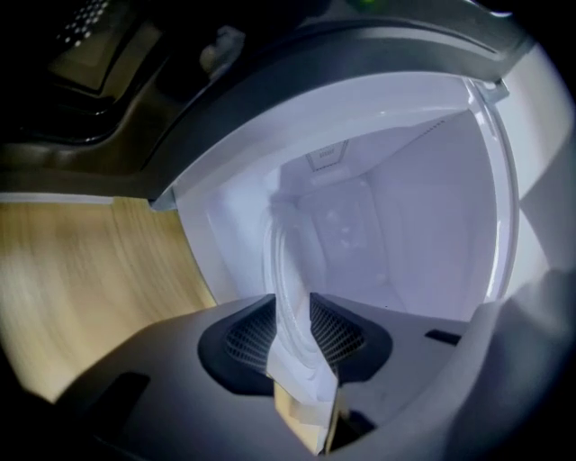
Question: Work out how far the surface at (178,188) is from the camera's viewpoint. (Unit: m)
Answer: 0.073

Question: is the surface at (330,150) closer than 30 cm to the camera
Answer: yes

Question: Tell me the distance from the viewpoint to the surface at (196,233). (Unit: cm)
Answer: 8.1

